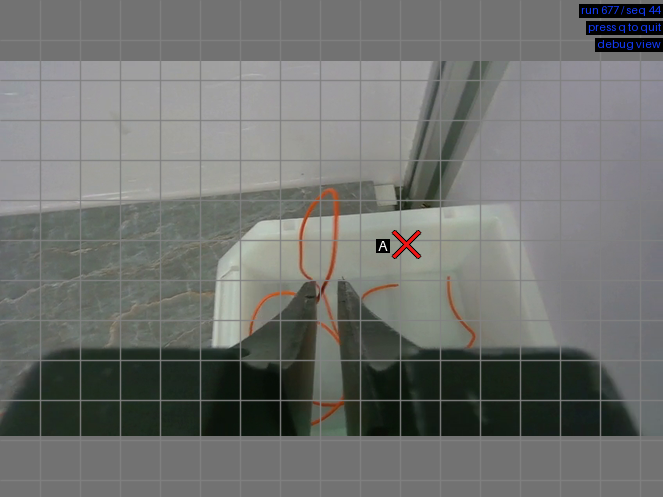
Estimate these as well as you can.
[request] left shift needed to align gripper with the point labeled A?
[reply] no
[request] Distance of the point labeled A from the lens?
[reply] 20.8 cm
